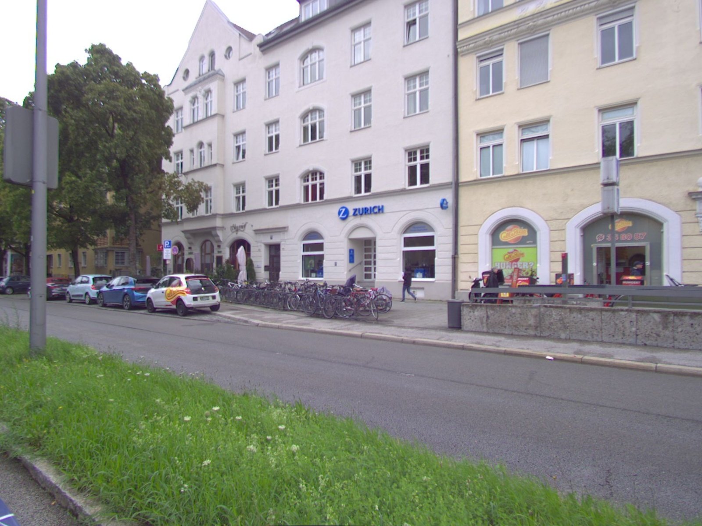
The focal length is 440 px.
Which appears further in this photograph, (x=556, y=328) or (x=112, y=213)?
(x=112, y=213)

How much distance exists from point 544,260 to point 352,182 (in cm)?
1052

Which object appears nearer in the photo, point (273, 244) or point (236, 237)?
point (273, 244)

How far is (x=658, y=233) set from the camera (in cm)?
1623

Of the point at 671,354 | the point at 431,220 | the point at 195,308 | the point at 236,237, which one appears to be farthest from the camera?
the point at 236,237

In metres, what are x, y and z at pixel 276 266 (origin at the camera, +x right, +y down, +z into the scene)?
(-5.06, 0.21, 29.17)

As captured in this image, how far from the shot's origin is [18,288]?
33238mm

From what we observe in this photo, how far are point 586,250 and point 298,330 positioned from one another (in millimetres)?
11923

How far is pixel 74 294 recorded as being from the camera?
22.7 m

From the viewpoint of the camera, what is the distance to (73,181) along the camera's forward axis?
2215 centimetres

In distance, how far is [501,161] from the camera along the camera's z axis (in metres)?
19.4

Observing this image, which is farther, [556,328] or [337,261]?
[337,261]

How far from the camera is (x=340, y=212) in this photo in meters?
24.1

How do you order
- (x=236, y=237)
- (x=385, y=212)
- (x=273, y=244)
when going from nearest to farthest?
1. (x=385, y=212)
2. (x=273, y=244)
3. (x=236, y=237)

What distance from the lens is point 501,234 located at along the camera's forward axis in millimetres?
19217

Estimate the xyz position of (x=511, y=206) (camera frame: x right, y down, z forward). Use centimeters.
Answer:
(662, -227, 1880)

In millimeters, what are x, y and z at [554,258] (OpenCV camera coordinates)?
(7914, -153, 17842)

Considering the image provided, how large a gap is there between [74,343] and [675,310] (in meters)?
12.2

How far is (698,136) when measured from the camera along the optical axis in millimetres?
15390

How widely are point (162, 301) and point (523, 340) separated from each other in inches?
524

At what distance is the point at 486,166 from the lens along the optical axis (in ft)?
64.7

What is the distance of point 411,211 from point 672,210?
32.3ft

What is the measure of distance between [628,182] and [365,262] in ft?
42.1
